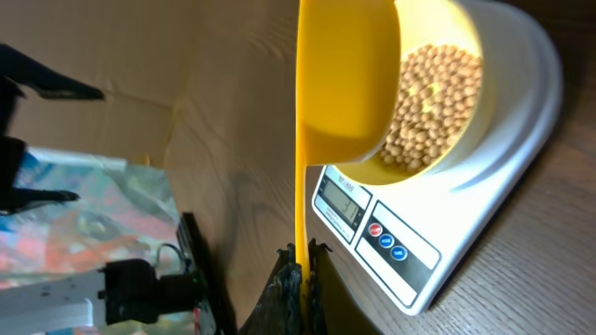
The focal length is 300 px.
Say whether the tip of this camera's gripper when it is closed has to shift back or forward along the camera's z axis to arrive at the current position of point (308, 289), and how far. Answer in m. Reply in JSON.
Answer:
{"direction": "back", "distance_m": 0.020}

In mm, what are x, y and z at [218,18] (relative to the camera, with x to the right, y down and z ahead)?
(-187, -361, 734)

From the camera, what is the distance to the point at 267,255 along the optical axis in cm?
41.4

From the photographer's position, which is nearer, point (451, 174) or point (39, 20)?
point (451, 174)

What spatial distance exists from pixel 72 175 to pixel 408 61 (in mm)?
984

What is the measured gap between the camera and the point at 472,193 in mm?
194

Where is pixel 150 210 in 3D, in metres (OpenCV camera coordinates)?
(-0.492, 0.152, 1.024)

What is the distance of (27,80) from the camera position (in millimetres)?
259

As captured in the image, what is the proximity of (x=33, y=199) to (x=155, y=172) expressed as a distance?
76.2 cm

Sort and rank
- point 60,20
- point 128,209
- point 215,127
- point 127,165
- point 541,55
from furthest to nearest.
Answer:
point 128,209, point 127,165, point 60,20, point 215,127, point 541,55

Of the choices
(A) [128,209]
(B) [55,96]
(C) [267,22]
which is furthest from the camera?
(A) [128,209]

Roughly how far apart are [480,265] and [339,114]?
0.605ft

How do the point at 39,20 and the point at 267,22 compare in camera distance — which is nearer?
the point at 267,22

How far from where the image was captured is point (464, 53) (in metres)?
0.184

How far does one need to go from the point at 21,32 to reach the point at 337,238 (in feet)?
2.757

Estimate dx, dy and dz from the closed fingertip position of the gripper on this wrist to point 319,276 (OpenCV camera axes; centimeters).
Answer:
(0.6, -0.8, -2.2)

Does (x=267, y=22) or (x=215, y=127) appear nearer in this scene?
(x=267, y=22)

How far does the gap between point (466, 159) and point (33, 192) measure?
32.9cm

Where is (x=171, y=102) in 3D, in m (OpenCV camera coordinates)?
(-0.362, -0.186, 0.887)

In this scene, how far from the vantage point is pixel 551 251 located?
177 mm

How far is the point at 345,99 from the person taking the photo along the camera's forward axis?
0.287 ft

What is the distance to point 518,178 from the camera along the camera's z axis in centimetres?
18.8

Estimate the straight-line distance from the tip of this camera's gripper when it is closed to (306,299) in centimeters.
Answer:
2.2

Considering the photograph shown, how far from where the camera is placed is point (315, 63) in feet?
0.275

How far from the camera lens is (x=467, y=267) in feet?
0.693

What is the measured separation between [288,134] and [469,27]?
0.288m

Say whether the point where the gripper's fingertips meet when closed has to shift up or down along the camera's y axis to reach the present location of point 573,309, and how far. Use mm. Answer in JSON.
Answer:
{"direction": "down", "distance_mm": 45}
